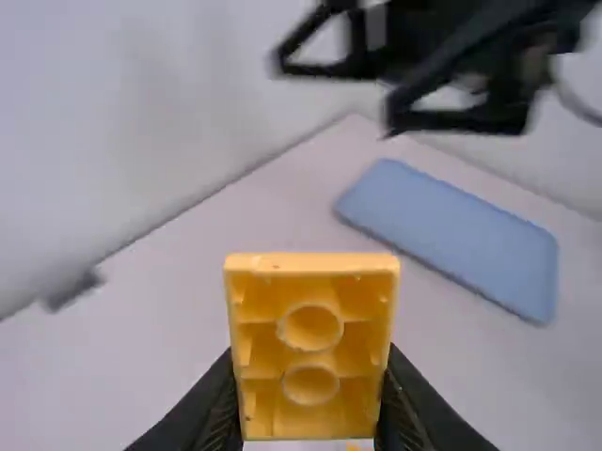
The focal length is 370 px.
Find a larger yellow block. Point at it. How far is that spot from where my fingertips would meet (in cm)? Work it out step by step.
Where the fingertips would meet: at (310, 362), depth ~ 9.5 cm
Larger yellow block: at (310, 315), depth ~ 7.6 cm
Ahead = object depth - fingertip depth = 7.6 - 9.5 = -1.9 cm
Right of the fingertips ~ 0.0 cm
Down from the fingertips ~ -1.7 cm
Distance = sqrt(ahead**2 + right**2 + down**2) = sqrt((-1.9)**2 + 0.0**2 + (-1.7)**2) = 2.5 cm
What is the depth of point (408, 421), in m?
0.063
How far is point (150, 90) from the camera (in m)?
0.434
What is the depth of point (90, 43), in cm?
35.0
